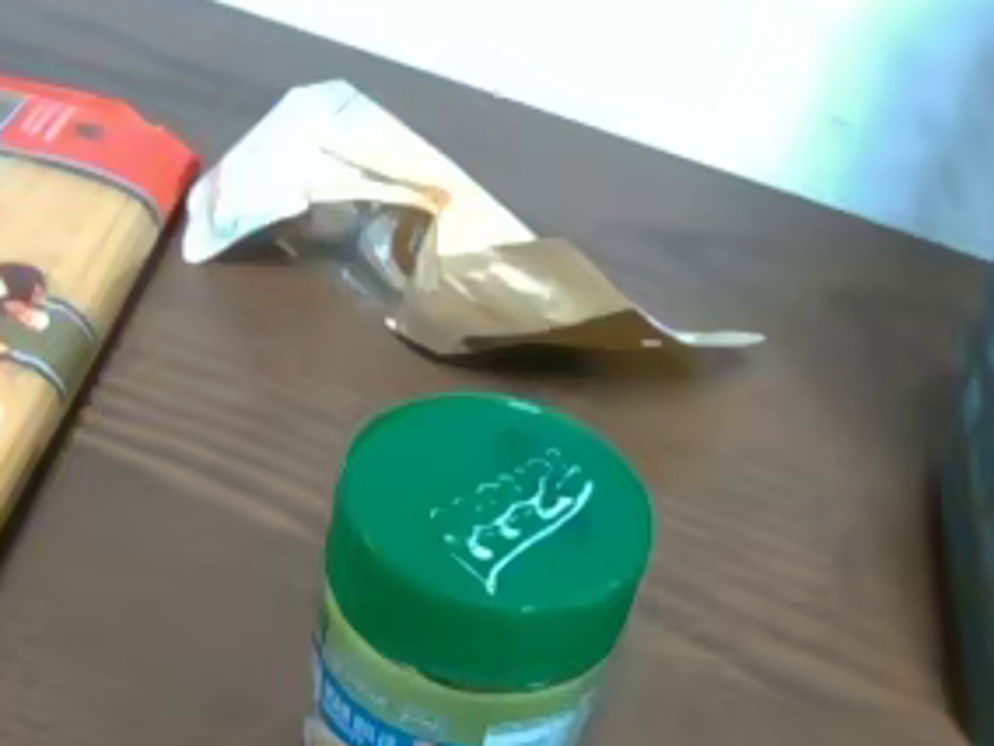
The width of the green lid is 6.1 cm.
Straight-line distance, the green lid seen at 491,509 to the pale wrapper seen at 330,176: 22.8 cm.
Of the pale wrapper and the green lid, the one in front from the camera's view is the green lid.
